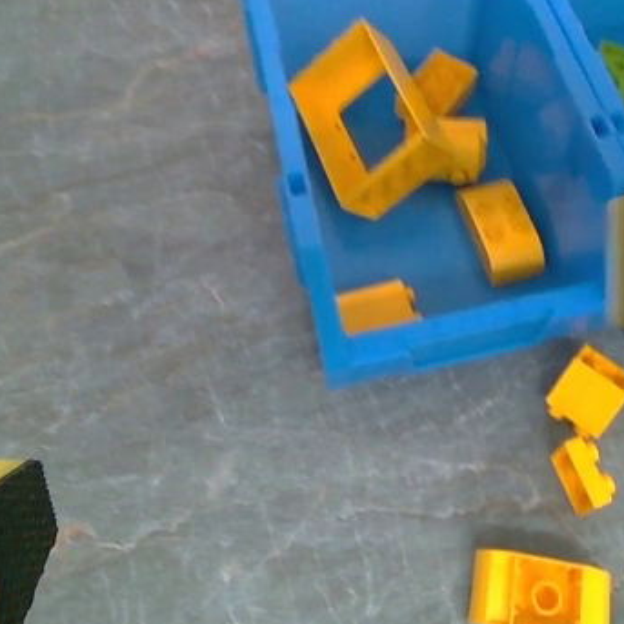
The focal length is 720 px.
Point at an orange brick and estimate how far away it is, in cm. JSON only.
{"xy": [539, 599], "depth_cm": 31.8}
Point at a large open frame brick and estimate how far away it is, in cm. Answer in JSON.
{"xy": [362, 120], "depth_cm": 46.8}
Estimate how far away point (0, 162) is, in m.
0.451
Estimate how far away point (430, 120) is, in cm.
41.0
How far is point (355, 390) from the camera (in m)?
0.382
